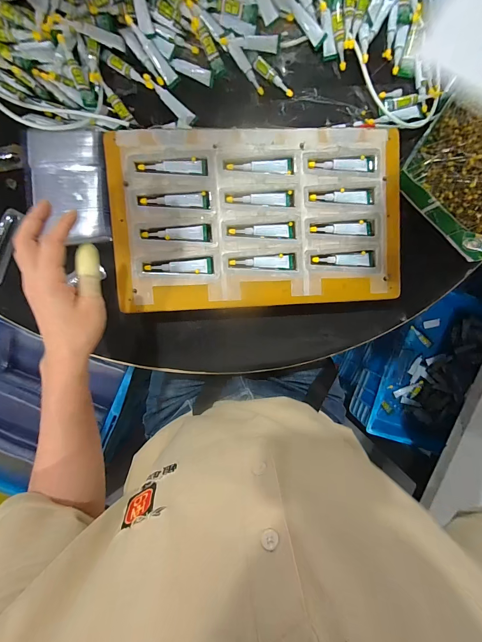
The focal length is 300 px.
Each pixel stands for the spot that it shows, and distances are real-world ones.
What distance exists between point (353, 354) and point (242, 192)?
0.912m

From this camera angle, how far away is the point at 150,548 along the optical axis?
18.1 cm

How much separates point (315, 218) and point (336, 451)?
11.42 inches

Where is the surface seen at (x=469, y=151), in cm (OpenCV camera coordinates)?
(32.4, -24.1, 42.9)

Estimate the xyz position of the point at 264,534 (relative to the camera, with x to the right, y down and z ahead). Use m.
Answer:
(0.015, 0.136, 0.185)

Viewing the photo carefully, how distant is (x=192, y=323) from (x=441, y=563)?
35.9 centimetres

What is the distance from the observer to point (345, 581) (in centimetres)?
16.5

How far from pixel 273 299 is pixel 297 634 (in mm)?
327

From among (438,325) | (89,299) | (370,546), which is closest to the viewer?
(370,546)

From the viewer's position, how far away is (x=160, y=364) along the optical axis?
44.1cm

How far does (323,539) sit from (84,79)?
0.544m

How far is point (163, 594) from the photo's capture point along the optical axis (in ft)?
0.516

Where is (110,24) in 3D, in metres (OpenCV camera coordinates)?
(-0.164, -0.373, 0.387)

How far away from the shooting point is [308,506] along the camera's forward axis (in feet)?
0.668

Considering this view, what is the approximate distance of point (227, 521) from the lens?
191 millimetres

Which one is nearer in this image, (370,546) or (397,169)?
(370,546)

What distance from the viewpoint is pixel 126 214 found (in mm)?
382

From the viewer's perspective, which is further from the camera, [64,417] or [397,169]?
[397,169]

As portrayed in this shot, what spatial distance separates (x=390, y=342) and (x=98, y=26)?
29.40 inches

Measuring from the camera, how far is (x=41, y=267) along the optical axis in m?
0.262

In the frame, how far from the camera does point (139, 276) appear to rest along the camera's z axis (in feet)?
1.282

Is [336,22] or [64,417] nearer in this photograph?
[64,417]

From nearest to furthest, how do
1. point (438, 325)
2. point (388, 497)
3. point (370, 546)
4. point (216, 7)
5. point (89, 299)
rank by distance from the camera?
point (370, 546) < point (388, 497) < point (89, 299) < point (216, 7) < point (438, 325)
